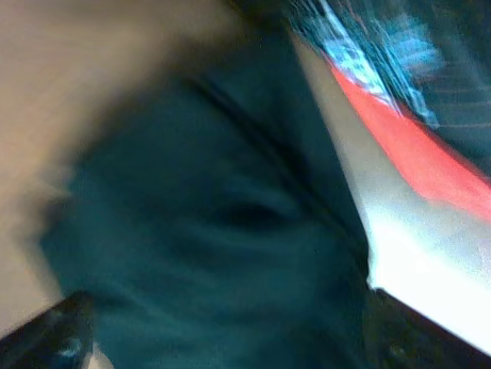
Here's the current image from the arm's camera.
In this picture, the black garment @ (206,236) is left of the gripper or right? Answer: Left
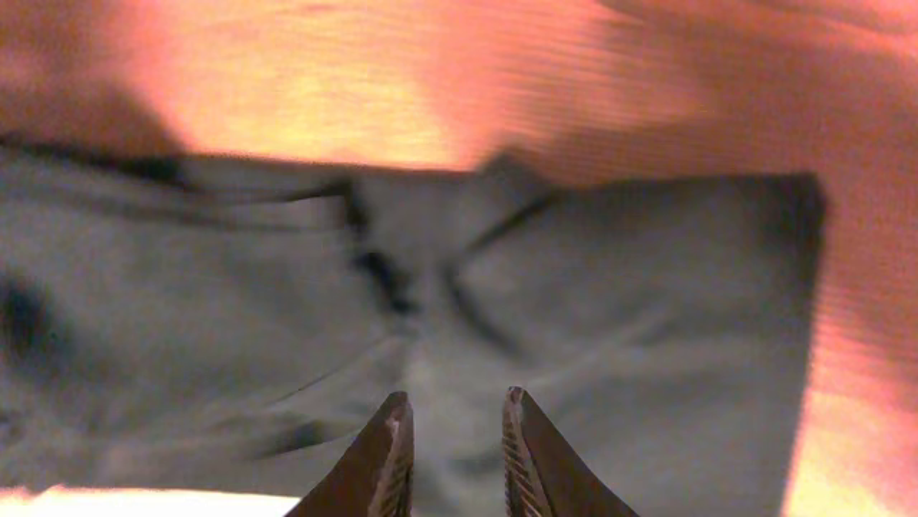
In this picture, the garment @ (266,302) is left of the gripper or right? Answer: Left
